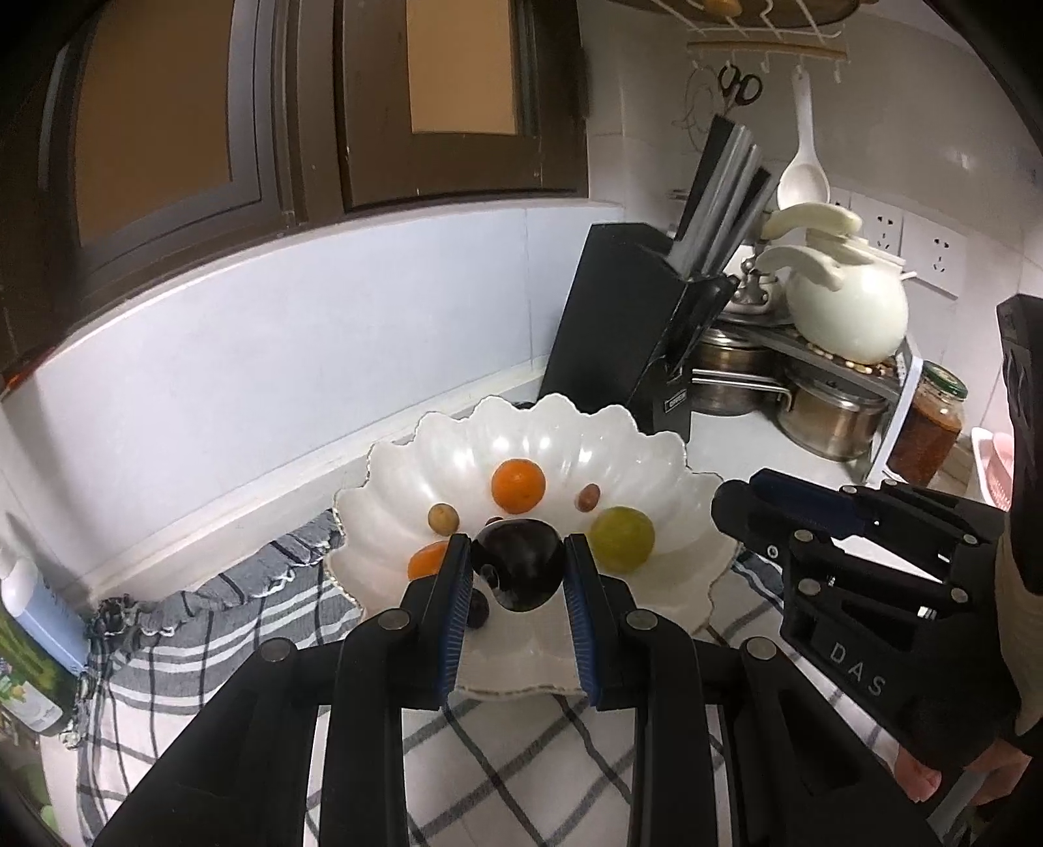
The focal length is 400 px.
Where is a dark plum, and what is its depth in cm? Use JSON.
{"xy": [521, 563], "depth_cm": 10.9}
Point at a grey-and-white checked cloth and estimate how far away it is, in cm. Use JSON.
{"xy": [260, 625], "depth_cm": 25.1}
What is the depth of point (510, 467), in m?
0.330
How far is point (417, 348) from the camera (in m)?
0.379
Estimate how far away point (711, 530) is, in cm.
25.4
